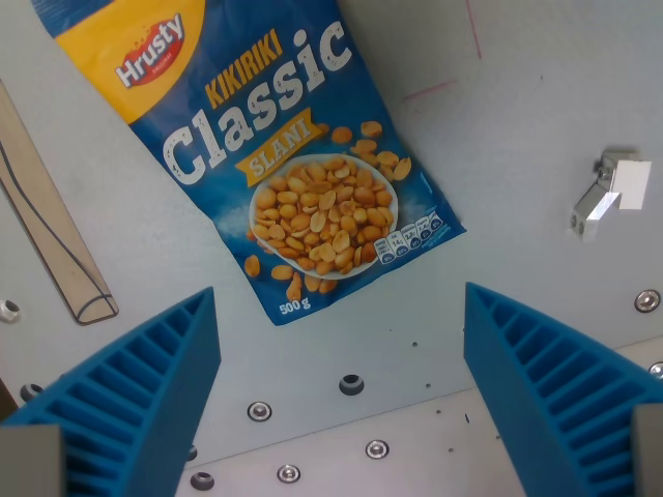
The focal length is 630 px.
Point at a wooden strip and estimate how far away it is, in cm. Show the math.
Pixel: (47, 223)
Endpoints: (19, 218), (60, 196)
Size in the image = √((60 - 19)² + (218 - 196)²) = 47 px
Physical size ≈ 3.1 cm
Distance = focal length · physical size / size in the image = 630 · 3.1 / 47 = 41.6 cm
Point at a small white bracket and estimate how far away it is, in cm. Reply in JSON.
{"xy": [609, 192], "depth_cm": 38.3}
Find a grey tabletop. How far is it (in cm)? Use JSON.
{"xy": [518, 124], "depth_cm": 38.4}
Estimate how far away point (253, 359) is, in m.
0.45
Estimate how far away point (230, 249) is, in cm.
39.4
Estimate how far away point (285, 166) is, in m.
0.36
